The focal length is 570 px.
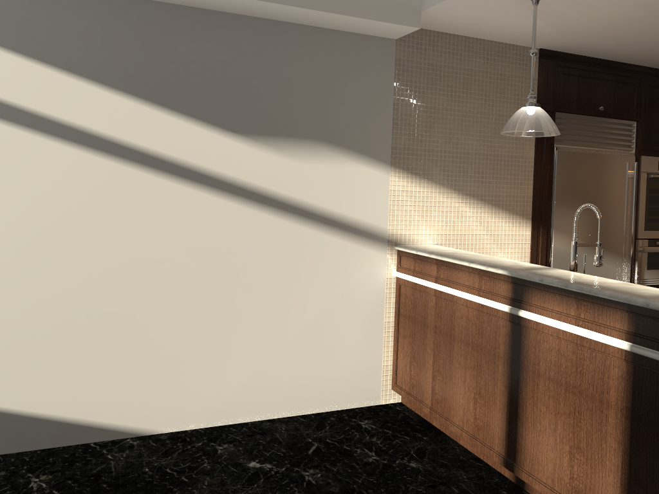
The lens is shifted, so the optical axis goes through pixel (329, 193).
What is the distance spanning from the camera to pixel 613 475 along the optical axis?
229cm

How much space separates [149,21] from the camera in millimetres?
3215

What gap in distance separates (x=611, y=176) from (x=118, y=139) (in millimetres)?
3809

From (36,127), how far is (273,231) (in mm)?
1442

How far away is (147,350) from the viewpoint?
3260mm

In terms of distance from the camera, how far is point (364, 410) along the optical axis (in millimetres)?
3771

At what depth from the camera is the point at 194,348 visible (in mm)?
3366

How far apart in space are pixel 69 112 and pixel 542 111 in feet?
8.41

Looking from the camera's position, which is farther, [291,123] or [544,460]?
[291,123]

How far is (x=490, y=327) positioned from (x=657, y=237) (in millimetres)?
2766

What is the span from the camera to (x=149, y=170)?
324 cm

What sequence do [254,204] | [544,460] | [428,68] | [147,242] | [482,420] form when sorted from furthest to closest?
[428,68] > [254,204] > [147,242] > [482,420] > [544,460]

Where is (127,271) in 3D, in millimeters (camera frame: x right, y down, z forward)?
(-1141, 443, 3204)

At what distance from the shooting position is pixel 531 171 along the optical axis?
14.3 feet

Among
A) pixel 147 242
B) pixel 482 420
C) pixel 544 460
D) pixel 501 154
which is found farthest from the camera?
pixel 501 154

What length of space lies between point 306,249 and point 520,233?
175cm

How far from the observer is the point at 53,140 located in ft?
9.97

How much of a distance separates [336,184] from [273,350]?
44.2 inches

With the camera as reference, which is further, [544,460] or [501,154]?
[501,154]

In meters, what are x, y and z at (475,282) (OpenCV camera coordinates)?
(0.80, 0.49, 3.13)

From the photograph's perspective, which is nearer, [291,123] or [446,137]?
[291,123]

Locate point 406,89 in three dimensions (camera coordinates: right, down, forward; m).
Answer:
(0.53, -0.71, 3.89)

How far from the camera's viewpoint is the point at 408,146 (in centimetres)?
391
